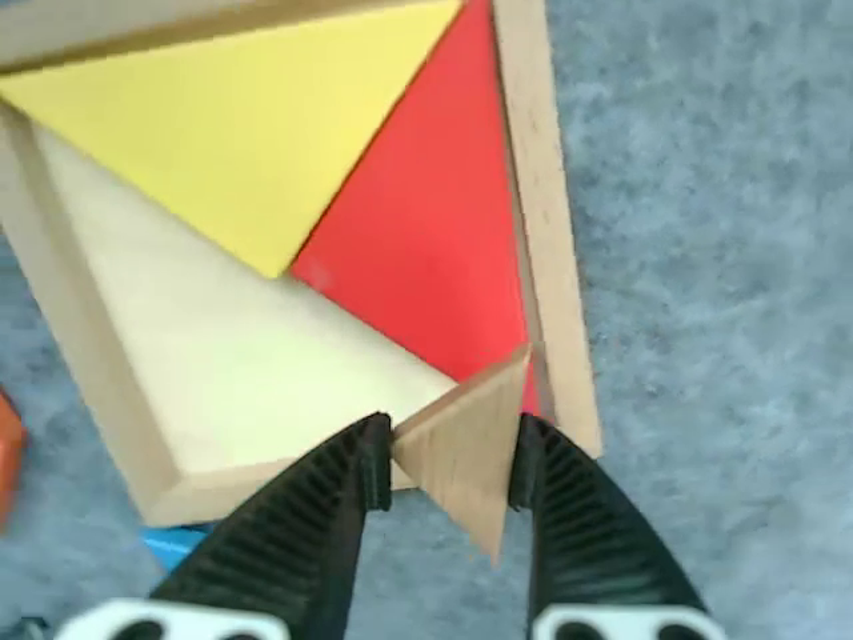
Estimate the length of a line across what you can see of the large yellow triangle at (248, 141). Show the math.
Physical span ≈ 4.7 cm
Endpoints: (229, 34), (274, 276)
Span in pixels = √((274 − 229)² + (276 − 34)²) = 246 px
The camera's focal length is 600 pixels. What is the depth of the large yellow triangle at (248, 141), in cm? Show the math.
Distance from the camera = focal length × physical span ÷ span in pixels = 600 × 4.7 ÷ 246 = 11.5 cm
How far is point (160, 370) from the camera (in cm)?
14.7
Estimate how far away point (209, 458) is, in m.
0.16
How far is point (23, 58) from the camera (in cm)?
12.7
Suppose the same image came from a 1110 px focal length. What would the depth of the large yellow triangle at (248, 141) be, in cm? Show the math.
Distance from the camera = focal length × physical span ÷ span in pixels = 1110 × 4.7 ÷ 246 = 21.2 cm
